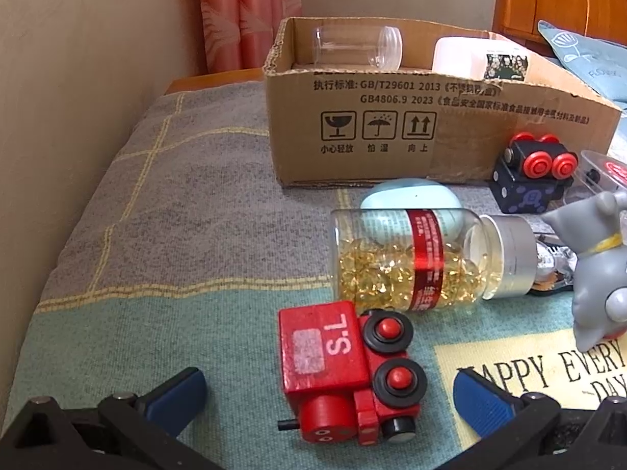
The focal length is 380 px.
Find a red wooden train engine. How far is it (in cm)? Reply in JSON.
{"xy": [347, 373], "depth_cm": 12.5}
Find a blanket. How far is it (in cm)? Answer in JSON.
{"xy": [182, 225], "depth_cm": 21.5}
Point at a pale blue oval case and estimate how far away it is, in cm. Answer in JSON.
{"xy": [411, 197], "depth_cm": 19.9}
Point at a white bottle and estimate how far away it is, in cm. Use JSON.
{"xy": [480, 59], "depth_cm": 23.9}
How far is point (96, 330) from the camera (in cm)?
16.7
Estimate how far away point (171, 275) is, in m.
0.19
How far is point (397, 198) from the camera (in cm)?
19.9
